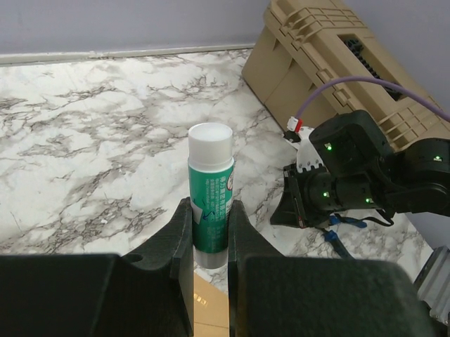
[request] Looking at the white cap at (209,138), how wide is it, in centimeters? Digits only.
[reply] 1.7
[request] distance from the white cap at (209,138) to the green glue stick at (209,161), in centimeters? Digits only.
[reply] 0.9
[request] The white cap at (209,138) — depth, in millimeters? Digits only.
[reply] 104
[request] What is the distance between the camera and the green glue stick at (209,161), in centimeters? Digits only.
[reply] 10.8
